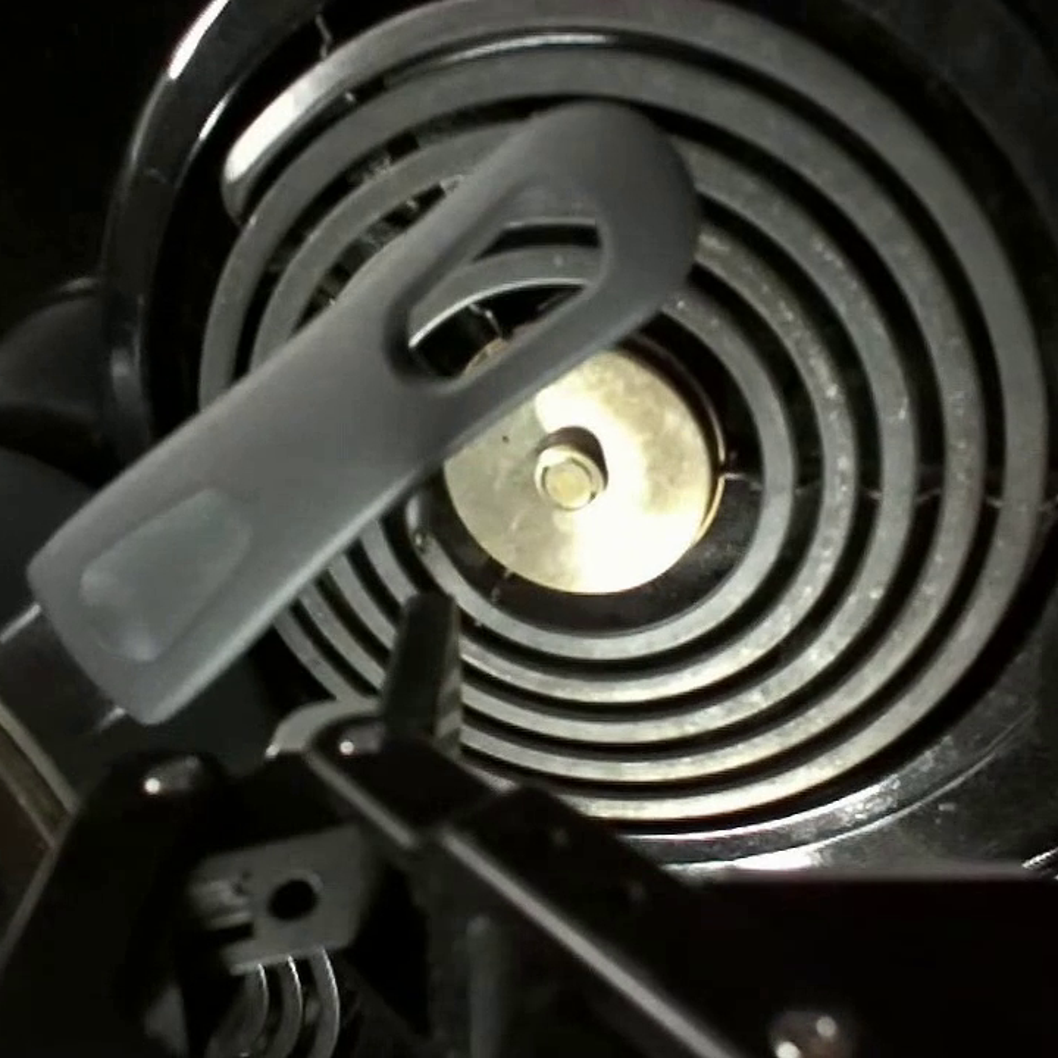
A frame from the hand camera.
Please work out how wide the grey handle is.
about 27 millimetres
i need the depth for the grey handle
about 177 millimetres
